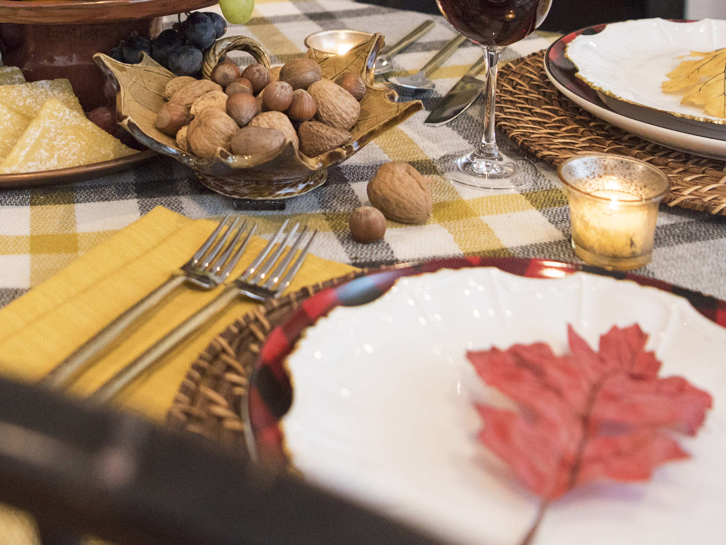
Next, the distance between the leaf-shaped nut dish at (x=267, y=165) and the yellow cloth napkin at (x=104, y=301). A rough figure will do.

16 cm

